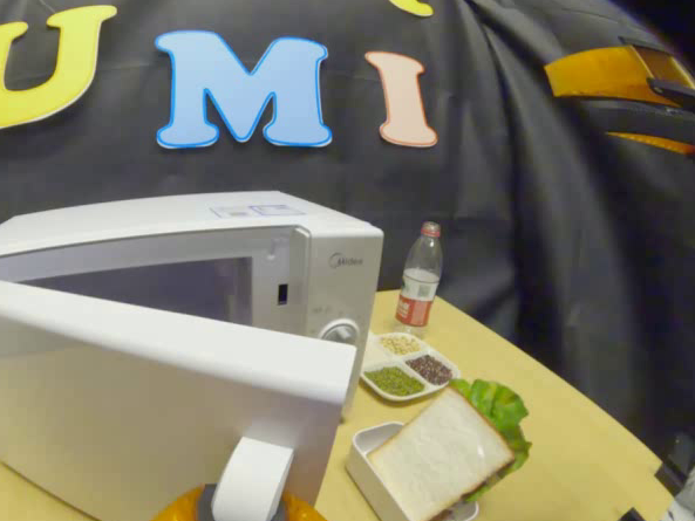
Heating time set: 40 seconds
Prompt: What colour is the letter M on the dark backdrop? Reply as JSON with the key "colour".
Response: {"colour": "blue"}

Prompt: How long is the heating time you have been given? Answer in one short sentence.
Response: The heating time is 40 seconds.

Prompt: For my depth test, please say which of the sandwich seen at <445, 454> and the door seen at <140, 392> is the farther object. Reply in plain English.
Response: Of the pair the sandwich seen at <445, 454> and the door seen at <140, 392>, the one farther out is the sandwich.

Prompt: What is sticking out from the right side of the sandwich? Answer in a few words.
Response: a leafy green vegetable

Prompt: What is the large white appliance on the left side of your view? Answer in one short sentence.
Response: It is a microwave oven.

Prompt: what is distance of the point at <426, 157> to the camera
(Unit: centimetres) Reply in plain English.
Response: From the lens, the point at <426, 157> is about 91.3 cm away.

